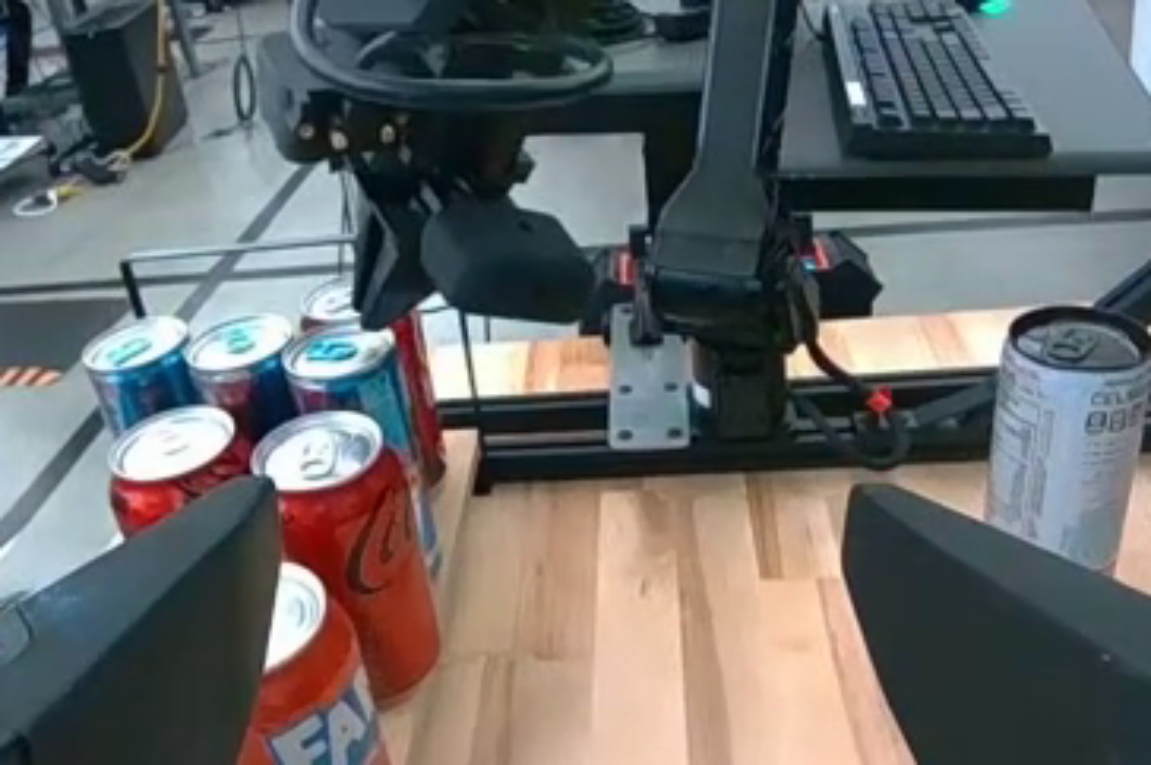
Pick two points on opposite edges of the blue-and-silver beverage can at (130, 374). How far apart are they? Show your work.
Real span ≈ 4.4 cm
Edges: (95, 389), (183, 354)
Apparent span = √((183 - 95)² + (389 - 354)²) = 95 px
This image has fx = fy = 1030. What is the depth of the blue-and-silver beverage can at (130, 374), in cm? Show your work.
Distance = focal length × real span / apparent span = 1030 × 4.4 / 95 = 47.7 cm
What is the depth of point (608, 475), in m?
0.643
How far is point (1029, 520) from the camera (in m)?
0.454
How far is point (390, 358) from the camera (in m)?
0.467
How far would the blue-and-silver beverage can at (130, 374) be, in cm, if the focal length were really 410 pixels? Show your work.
Distance = focal length × real span / apparent span = 410 × 4.4 / 95 = 19.0 cm
